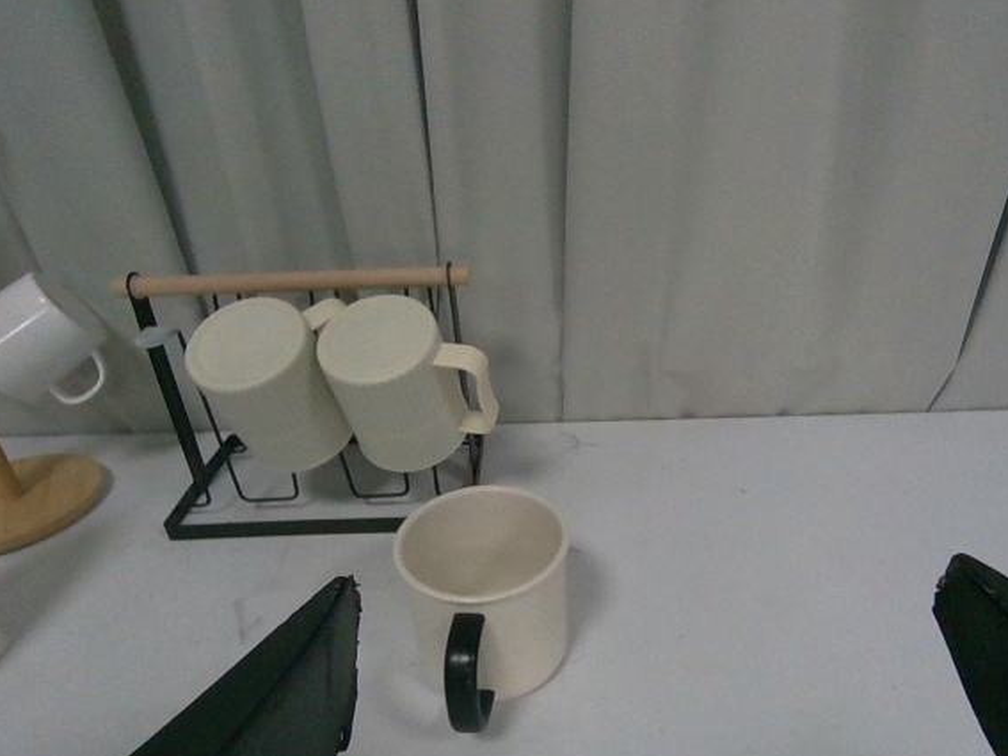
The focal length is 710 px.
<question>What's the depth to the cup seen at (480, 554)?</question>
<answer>44.1 cm, roughly.</answer>
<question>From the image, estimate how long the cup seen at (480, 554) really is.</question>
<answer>Roughly 11.9 cm.</answer>
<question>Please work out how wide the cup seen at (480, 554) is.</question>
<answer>8.2 cm</answer>
